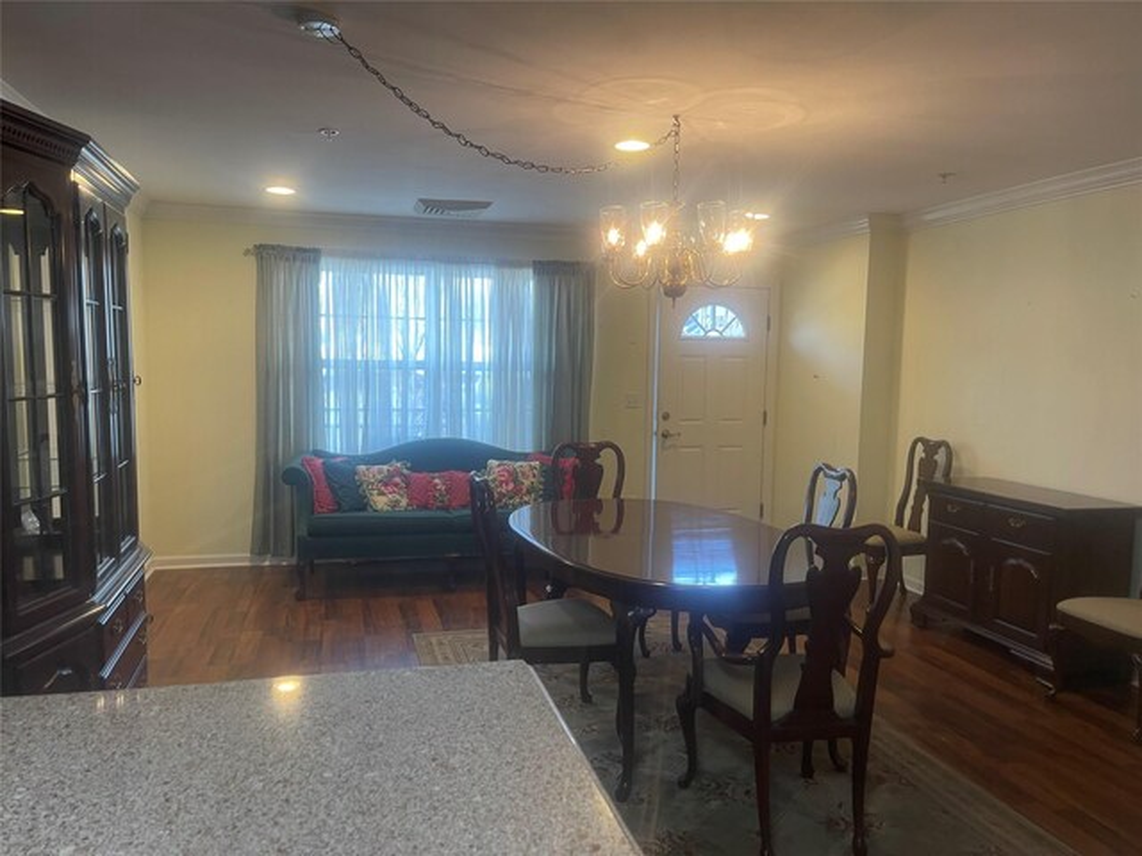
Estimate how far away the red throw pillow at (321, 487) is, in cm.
515.6
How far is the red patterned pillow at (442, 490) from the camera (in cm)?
542.6
